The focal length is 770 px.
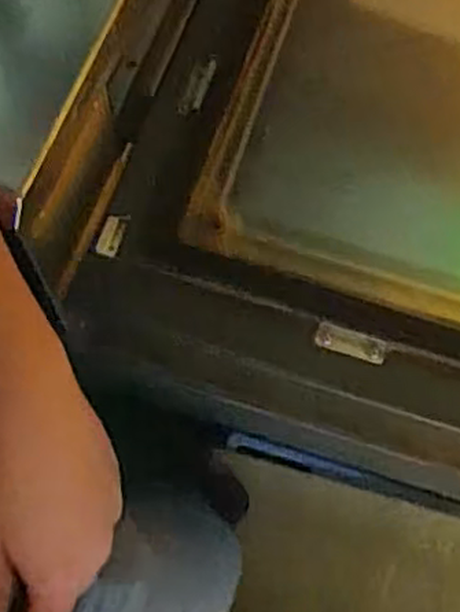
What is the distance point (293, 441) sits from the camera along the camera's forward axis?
126.6 centimetres

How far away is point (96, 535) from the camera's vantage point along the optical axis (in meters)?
0.433

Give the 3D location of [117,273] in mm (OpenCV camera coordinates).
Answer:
(-82, -26, 574)

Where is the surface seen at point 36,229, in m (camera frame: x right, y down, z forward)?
(-0.131, -0.053, 0.526)

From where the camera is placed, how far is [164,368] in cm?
63.5

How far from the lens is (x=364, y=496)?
126.4cm

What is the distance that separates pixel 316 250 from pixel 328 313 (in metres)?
0.048

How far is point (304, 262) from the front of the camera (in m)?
0.571

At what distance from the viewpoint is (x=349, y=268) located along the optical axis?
571mm

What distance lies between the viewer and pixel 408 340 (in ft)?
1.837

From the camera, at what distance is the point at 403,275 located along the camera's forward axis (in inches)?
22.51

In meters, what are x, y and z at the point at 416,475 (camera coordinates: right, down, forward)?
(0.291, 0.254, 1.263)

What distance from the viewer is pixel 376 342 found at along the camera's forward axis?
55.7 cm

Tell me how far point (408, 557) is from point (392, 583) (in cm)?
4.4

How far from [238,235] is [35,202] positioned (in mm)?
151
